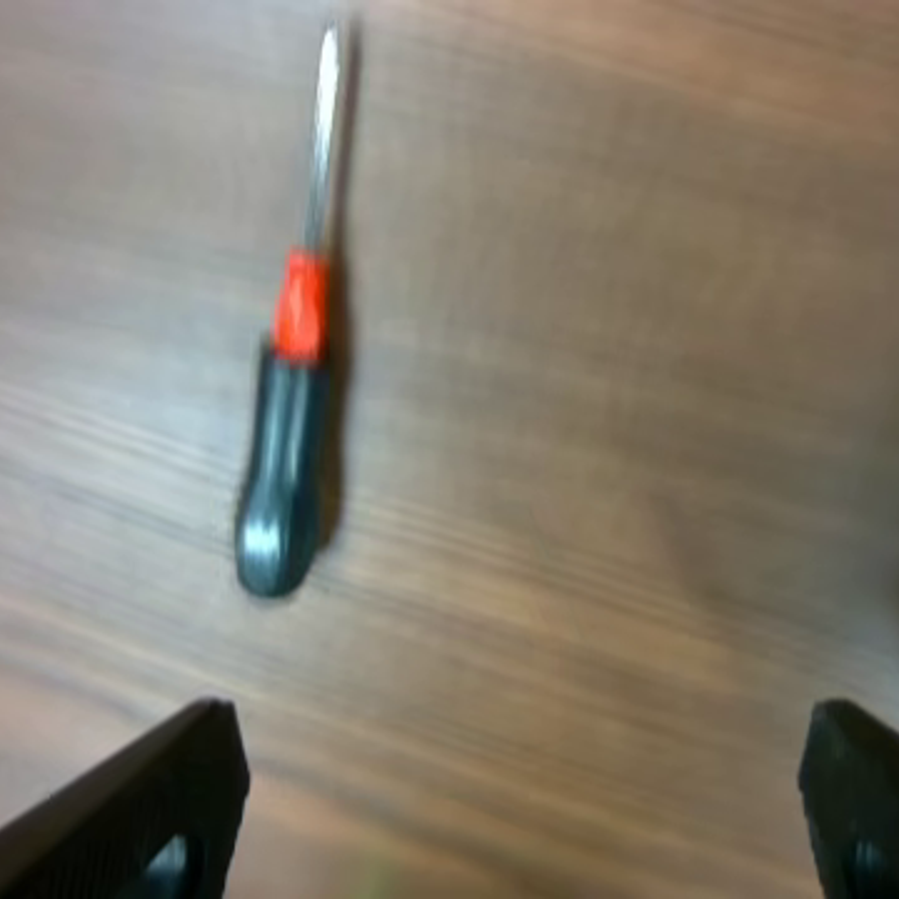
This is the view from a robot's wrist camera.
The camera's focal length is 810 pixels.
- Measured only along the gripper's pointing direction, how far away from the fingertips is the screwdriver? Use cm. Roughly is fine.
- 11 cm
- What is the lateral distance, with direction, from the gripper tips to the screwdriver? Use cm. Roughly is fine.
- Left: 7 cm
